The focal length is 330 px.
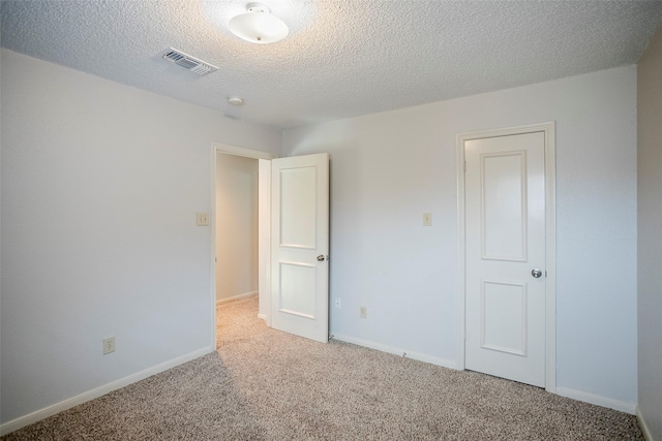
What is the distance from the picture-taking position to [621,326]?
84.8 inches

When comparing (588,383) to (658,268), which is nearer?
(658,268)

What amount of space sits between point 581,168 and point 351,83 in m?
1.72

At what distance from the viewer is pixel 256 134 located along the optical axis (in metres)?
3.49

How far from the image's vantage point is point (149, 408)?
7.16ft

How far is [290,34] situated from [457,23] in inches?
34.1

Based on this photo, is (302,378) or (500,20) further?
(302,378)

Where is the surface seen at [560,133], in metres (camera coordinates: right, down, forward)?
(1.63, -0.62, 2.33)

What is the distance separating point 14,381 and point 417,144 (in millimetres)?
3274

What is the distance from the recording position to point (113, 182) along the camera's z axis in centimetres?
239

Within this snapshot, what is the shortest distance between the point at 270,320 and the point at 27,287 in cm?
218

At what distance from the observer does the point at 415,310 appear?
2.95 m

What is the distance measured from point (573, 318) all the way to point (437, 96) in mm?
1939

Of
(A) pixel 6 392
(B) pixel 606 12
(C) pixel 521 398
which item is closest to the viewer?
(B) pixel 606 12

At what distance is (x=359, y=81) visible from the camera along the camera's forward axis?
7.80 feet

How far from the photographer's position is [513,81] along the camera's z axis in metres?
2.36

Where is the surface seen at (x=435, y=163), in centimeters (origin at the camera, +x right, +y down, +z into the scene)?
(91, -49, 282)

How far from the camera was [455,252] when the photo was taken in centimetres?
273

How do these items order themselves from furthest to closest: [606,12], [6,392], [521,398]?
[521,398], [6,392], [606,12]

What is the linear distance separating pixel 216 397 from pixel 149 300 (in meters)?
0.94

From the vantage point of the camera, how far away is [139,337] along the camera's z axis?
256 centimetres

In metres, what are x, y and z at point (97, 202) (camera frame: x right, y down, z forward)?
(-1.65, -0.12, 2.31)

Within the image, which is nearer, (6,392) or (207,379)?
(6,392)
